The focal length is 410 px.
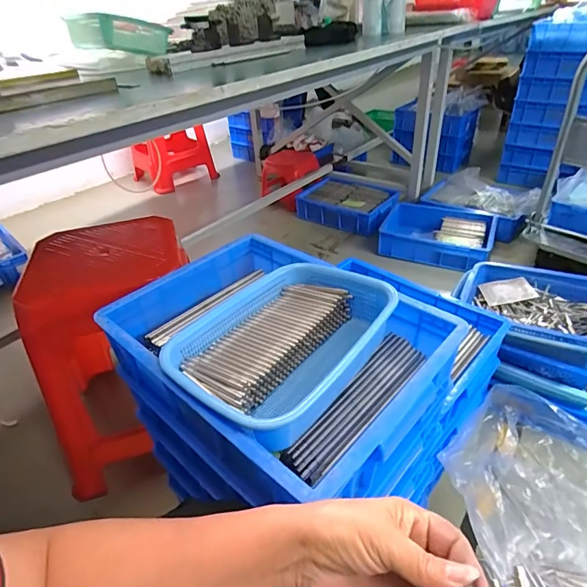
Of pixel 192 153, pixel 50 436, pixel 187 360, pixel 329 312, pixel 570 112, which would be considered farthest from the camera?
pixel 192 153

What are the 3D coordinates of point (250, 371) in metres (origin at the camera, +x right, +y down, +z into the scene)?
(-0.052, 0.094, 0.492)

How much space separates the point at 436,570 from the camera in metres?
0.252

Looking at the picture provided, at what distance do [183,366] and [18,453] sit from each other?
2.625 ft

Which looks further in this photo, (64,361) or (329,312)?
(64,361)

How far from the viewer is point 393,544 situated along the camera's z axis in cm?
26.2

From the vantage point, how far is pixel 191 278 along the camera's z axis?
0.648 m

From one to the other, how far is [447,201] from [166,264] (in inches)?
54.20

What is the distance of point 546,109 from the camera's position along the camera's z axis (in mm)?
1871

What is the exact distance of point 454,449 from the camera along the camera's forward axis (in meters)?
0.798

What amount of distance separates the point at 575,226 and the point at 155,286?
1355 millimetres

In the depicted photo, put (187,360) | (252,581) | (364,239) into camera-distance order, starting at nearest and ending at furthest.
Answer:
(252,581) → (187,360) → (364,239)

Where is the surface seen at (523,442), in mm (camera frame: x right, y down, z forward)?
(508, 329, 902)

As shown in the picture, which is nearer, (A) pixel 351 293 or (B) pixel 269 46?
(A) pixel 351 293

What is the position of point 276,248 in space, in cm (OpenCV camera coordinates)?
(-3.0, -7.6, 69.1)

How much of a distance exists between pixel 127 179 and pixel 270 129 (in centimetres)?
90.5

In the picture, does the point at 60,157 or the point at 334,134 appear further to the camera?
the point at 334,134

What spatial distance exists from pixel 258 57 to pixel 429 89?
924mm

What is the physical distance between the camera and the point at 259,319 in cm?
58.5

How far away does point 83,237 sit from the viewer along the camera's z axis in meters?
0.829

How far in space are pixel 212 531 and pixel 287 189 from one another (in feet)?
5.653

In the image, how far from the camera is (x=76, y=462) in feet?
2.655

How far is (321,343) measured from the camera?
57.6 cm
